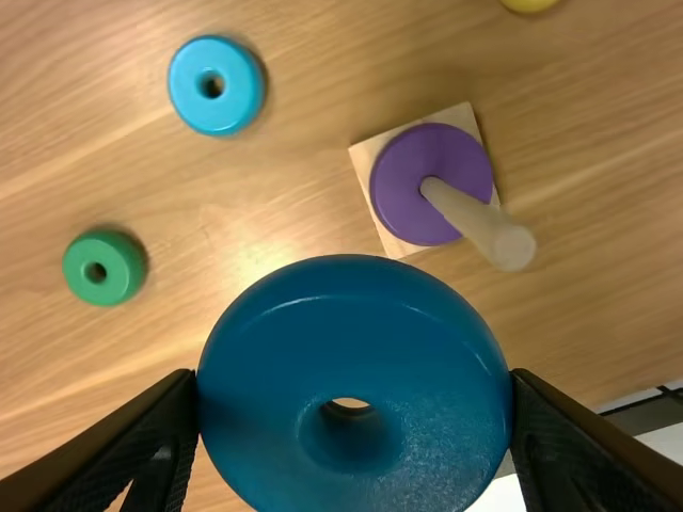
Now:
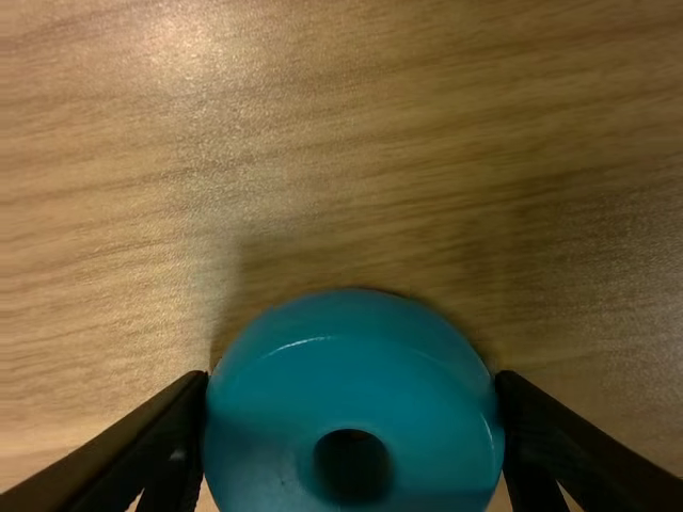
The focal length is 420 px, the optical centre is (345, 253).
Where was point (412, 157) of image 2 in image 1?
out of view
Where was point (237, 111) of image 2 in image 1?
out of view
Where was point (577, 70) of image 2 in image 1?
out of view
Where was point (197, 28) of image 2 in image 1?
out of view
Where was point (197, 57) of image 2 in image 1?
out of view
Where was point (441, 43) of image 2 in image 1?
out of view
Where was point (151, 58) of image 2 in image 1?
out of view
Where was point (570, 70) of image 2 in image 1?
out of view
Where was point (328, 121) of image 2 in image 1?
out of view
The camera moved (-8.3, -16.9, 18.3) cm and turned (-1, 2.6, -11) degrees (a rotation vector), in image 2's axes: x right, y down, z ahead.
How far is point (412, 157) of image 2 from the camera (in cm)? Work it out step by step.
In image 1: out of view, so can't triangulate
Estimated depth ~ 8.3 cm
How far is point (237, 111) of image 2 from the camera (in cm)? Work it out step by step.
In image 1: out of view, so can't triangulate
Estimated depth ~ 8.2 cm
